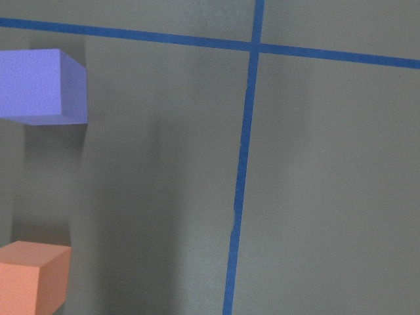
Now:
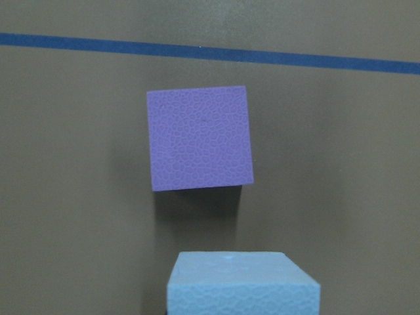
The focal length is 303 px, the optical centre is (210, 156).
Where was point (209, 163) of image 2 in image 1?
[32, 99]
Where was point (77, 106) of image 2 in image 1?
out of view
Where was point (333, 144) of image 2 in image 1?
[155, 98]
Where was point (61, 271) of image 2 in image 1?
out of view
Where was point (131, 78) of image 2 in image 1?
[10, 45]
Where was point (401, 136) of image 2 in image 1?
[206, 94]
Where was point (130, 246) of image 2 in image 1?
[7, 165]
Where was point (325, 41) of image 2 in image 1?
[153, 21]
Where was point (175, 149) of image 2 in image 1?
[10, 90]
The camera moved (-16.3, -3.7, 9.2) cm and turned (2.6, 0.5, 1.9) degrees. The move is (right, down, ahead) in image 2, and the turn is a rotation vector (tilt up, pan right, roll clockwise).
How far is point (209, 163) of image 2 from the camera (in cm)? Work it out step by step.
Same point in image 1: (32, 99)
Lens distortion: small
Corrected for the turn = (32, 99) rotated by (-2.6, -0.5, -1.9) degrees = (28, 119)
Disparity in x = 28 - 209 = -181 px
Pixels from centre = 28 - 210 = -182 px
Depth = (focal length · move right - pixels from centre · move ahead) / disparity = (303 · (-16.3) - (-182) · 9.2) / (-181) = (-4938.9 - (-1674.4)) / (-181) = -3264.5 / (-181) = 18.0 cm
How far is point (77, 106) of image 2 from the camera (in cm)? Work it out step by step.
Same point in image 1: out of view, so can't triangulate
Depth by eye ≈ 23.9 cm
